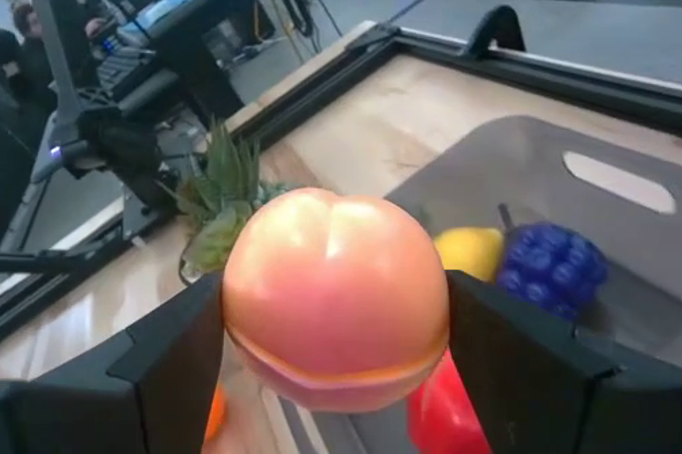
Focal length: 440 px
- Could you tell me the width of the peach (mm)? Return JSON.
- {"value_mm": 48}
